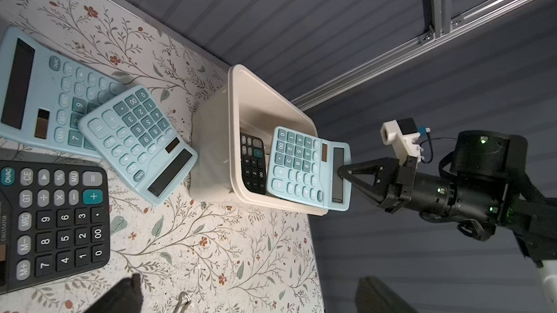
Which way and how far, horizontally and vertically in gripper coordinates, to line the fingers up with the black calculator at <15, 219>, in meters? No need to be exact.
Aligning the claw with the black calculator at <15, 219> in the tool frame takes 0.23 metres to the left and 0.06 metres down.
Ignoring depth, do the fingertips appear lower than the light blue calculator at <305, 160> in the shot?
Yes.
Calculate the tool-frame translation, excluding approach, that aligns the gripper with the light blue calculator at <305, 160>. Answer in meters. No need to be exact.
Move the gripper 0.10 metres to the right and 0.09 metres down.
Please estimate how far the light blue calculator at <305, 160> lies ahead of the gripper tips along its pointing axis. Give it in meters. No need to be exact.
Around 0.29 metres forward.
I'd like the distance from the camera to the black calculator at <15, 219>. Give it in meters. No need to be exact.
It's roughly 0.22 metres from the lens.
